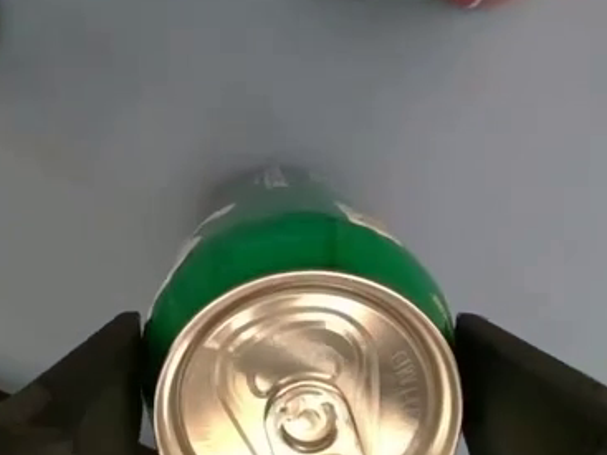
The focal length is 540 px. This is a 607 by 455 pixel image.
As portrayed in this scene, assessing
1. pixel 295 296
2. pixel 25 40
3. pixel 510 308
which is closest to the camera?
pixel 295 296

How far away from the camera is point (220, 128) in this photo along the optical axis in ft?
0.63

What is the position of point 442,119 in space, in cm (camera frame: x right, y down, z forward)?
(4.8, -3.8, 19.6)

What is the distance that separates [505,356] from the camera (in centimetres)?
8.9

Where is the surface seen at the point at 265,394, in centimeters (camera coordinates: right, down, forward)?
(-0.6, 2.8, 8.8)

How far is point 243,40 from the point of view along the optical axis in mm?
187

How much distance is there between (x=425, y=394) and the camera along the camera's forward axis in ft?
0.30

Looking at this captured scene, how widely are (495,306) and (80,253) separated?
0.16 meters

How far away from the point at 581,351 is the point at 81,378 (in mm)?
200

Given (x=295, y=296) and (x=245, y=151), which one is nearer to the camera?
(x=295, y=296)

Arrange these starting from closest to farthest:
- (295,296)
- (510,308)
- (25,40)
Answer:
(295,296) → (25,40) → (510,308)

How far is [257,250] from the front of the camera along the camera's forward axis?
8.9 centimetres

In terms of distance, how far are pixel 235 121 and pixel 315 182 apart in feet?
0.12

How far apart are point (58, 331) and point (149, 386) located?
132 millimetres

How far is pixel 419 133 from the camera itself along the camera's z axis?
7.76 inches

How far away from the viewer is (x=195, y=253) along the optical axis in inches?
3.78

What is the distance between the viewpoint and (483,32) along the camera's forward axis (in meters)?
0.19

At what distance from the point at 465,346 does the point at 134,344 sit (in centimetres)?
5.8

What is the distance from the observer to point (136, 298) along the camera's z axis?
201mm

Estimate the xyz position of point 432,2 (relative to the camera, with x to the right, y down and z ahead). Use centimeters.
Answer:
(4.3, -7.6, 18.9)

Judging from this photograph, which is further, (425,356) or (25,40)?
(25,40)

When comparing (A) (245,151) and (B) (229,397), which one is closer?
(B) (229,397)

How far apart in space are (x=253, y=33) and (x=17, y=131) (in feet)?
0.30
